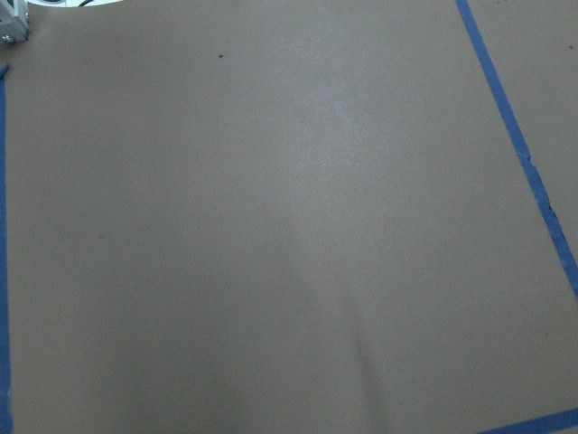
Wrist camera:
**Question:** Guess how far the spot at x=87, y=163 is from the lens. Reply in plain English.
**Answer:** The spot at x=87, y=163 lies at roughly 32.8 cm from the camera.

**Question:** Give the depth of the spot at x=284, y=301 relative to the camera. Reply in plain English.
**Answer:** In camera coordinates, the spot at x=284, y=301 has a depth of 29.4 cm.

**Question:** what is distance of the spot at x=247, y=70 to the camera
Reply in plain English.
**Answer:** The camera depth at the spot at x=247, y=70 is 35.1 cm.

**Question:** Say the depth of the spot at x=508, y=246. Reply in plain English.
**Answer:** Measured from the camera, the spot at x=508, y=246 is 30.3 cm away.

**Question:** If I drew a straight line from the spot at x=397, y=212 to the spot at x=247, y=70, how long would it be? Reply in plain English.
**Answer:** The distance from the spot at x=397, y=212 to the spot at x=247, y=70 is 17.0 cm.

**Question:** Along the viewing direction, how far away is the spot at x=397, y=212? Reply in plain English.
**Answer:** The z-distance from the camera to the spot at x=397, y=212 is 31.2 cm.

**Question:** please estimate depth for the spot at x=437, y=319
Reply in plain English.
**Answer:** Looking through the camera, the spot at x=437, y=319 is about 28.8 cm away.

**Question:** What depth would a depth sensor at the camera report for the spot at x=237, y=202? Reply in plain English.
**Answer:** The spot at x=237, y=202 sits 31.6 cm from the camera.

